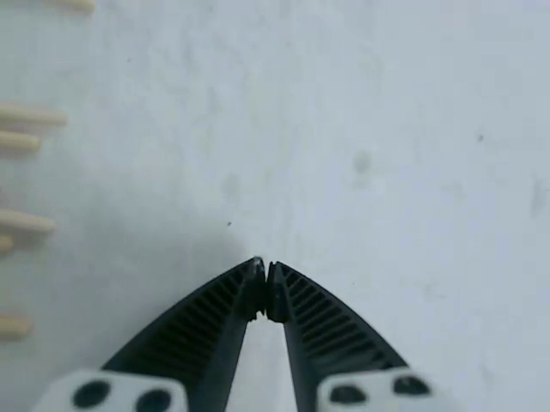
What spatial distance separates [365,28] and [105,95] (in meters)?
0.12

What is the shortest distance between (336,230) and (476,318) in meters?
0.10

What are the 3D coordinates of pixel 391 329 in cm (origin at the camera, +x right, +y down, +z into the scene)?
(5.9, 6.3, 19.2)

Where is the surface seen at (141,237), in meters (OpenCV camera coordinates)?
(-0.051, 0.015, 0.156)

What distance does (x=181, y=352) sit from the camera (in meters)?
0.09

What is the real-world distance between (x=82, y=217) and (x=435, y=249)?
16.5 cm

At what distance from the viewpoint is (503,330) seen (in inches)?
8.50

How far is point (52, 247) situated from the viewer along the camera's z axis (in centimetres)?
14.6

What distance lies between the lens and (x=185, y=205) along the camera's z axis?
16.1 cm

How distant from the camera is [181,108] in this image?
0.524 feet

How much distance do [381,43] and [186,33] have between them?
0.09 meters

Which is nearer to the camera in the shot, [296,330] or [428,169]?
[296,330]

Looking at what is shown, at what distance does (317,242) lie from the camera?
18.0cm

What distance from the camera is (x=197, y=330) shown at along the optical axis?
0.318 ft

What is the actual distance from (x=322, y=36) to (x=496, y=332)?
0.590 ft

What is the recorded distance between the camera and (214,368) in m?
0.09

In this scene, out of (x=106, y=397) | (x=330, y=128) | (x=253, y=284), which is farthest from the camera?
(x=330, y=128)

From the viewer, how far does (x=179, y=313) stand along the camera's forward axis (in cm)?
10.2

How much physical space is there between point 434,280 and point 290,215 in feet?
0.28

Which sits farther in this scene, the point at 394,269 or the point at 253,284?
the point at 394,269

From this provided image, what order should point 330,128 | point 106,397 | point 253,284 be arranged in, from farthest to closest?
point 330,128 → point 253,284 → point 106,397

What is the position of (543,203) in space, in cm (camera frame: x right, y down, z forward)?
(15.7, 0.2, 22.5)

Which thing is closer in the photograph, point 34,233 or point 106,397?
point 106,397
